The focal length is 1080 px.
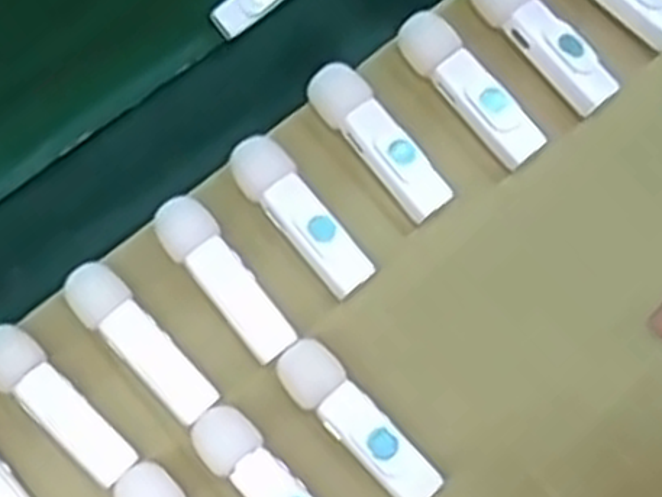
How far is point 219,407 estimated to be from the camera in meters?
0.35

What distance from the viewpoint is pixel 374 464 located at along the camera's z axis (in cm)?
34.8

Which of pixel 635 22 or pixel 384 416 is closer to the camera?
pixel 384 416

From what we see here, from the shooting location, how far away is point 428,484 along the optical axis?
351 mm

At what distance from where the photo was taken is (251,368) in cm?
36.2

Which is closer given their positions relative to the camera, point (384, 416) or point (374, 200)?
point (384, 416)

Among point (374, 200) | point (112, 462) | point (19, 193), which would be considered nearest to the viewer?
point (112, 462)

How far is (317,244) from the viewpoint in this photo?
1.225 ft

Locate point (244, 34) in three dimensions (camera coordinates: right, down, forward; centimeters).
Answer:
(-3.7, -9.1, 46.3)

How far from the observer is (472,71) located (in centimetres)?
38.9

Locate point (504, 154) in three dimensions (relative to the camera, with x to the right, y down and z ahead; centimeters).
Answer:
(6.1, -3.3, 38.8)

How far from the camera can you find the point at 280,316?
1.200ft

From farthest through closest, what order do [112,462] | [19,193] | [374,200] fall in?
[19,193]
[374,200]
[112,462]

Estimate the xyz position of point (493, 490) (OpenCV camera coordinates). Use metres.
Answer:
(0.053, 0.080, 0.360)

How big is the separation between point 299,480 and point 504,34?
17.8 cm

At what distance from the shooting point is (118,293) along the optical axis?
36.1 cm

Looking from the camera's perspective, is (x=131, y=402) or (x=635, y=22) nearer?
(x=131, y=402)

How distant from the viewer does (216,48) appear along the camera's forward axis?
465mm

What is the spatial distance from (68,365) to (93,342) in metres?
0.01

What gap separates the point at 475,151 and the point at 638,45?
0.07 meters

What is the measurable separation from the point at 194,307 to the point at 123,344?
0.03 m

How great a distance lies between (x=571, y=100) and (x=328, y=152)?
8.8cm

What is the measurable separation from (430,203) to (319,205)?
0.04 m
